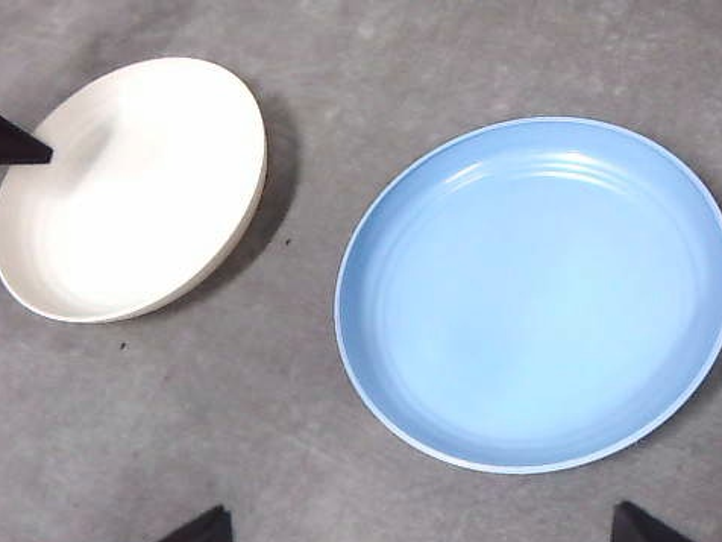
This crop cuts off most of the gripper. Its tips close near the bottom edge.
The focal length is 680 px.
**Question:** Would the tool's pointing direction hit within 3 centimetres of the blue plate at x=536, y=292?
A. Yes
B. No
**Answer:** B

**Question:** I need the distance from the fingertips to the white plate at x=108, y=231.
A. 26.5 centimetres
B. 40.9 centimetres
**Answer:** B

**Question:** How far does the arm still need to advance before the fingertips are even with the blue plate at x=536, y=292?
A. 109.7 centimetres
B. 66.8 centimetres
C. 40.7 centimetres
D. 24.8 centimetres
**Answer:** D

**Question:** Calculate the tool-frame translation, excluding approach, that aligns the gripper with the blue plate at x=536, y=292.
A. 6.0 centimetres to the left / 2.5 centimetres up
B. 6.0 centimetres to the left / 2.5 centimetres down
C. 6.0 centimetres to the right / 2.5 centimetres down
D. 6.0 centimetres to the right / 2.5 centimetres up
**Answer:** C

